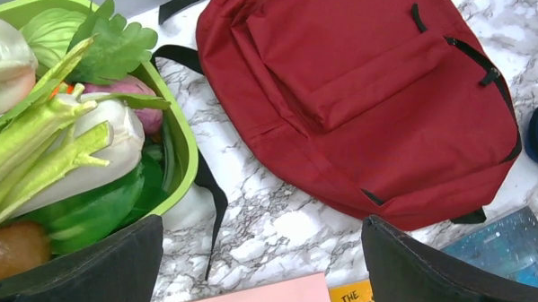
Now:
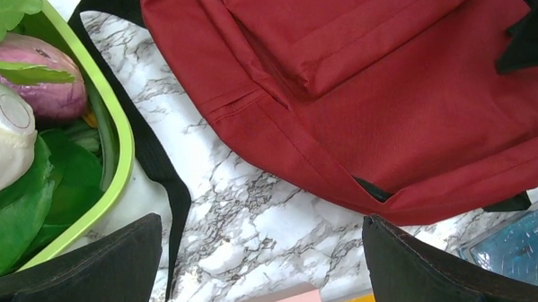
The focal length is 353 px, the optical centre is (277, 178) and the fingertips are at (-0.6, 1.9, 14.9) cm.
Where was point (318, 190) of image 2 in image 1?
[332, 197]
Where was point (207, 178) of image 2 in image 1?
[238, 188]
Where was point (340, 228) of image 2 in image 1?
[339, 233]
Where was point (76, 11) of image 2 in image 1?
[153, 57]
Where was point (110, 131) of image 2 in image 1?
[172, 146]
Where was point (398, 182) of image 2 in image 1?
[390, 193]
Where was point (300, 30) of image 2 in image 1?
[317, 81]
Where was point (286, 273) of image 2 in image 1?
[297, 264]
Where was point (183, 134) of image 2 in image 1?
[222, 153]
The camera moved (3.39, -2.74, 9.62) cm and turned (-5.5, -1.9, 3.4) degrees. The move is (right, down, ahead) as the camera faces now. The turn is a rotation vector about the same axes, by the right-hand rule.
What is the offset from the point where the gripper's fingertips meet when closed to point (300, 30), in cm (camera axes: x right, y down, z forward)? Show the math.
Same point in image 1: (317, 81)
Lens distortion: small
Corrected for the turn = (317, 81) rotated by (5.5, 1.9, -3.4) degrees = (323, 40)
Parallax in x = 323 − 300 = 23 px
Pixels from centre = 323 − 277 = 46 px
Depth = (focal length × move right − pixels from centre × move ahead) ÷ parallax = (353 × 3.39 − 46 × 9.62) ÷ 23 = (1196.67 − 442.52) ÷ 23 = 754.15 ÷ 23 = 32.8 cm
Right of the camera = (x − centre x) × depth ÷ focal length = (300 − 277) × 32.8 ÷ 353 = 2.1 cm
Down from the camera = (y − centre y) × depth ÷ focal length = (30 − 178) × 32.8 ÷ 353 = -13.8 cm
From the fingertips = (right, down, depth) − fingertips = (2.1, -13.8, 32.8) − (-0.6, 1.9, 14.9) = (2.7, -15.7, 17.9) cm
Would closing now pinch that exact spot? no
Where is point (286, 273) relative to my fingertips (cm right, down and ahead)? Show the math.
Same point in image 1: (297, 264)
Lens distortion: small
Corrected for the turn = (297, 264) rotated by (5.5, 1.9, -3.4) degrees = (312, 227)
Parallax in y = 227 − 273 = -46 px
Pixels from centre = 227 − 178 = 49 px
Depth = (focal length × move down − pixels from centre × move ahead) ÷ parallax = (353 × (-2.74) − 49 × 9.62) ÷ (-46) = (-967.22 − 471.38) ÷ (-46) = -1438.6 ÷ (-46) = 31.3 cm
Right of the camera = (x − centre x) × depth ÷ focal length = (286 − 277) × 31.3 ÷ 353 = 0.8 cm
Down from the camera = (y − centre y) × depth ÷ focal length = (273 − 178) × 31.3 ÷ 353 = 8.4 cm
From the fingertips = (right, down, depth) − fingertips = (0.8, 8.4, 31.3) − (-0.6, 1.9, 14.9) = (1.4, 6.5, 16.4) cm
Would closing now pinch that exact spot? no
